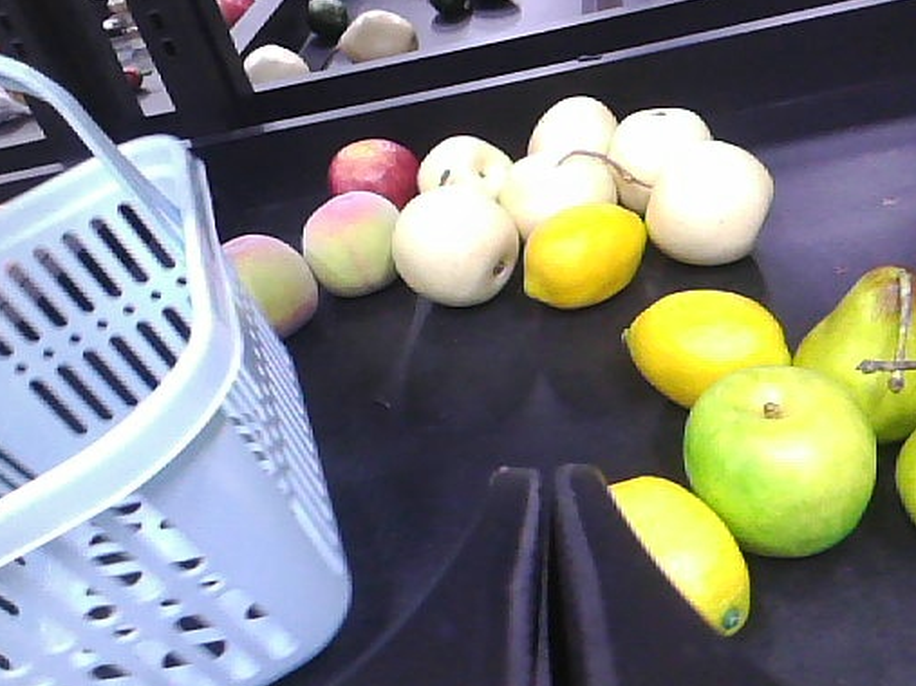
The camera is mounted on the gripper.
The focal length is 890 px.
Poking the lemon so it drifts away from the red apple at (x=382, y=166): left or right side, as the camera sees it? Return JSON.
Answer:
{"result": "left"}
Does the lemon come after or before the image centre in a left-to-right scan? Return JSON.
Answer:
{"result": "after"}
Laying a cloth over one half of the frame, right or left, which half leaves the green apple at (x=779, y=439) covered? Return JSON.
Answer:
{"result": "right"}
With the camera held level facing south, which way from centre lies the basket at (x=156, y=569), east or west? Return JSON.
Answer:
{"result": "east"}
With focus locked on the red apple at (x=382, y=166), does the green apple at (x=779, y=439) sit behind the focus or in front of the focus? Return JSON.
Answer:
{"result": "in front of the focus"}
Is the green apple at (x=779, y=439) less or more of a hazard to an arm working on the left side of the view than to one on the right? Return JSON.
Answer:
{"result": "less"}
